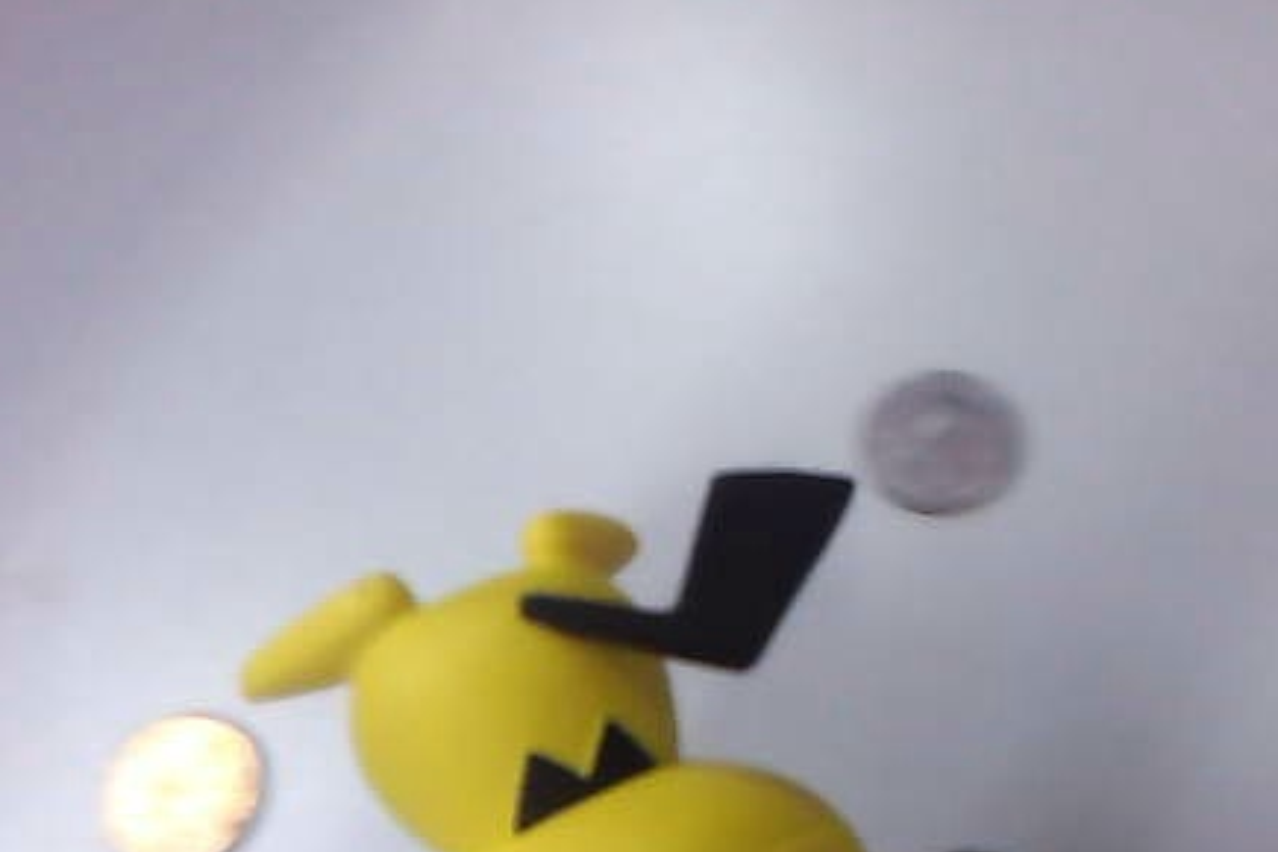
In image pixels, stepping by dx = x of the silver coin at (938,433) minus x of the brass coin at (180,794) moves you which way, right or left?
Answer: right
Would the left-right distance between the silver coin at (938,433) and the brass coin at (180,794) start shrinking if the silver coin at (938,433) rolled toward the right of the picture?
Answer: no
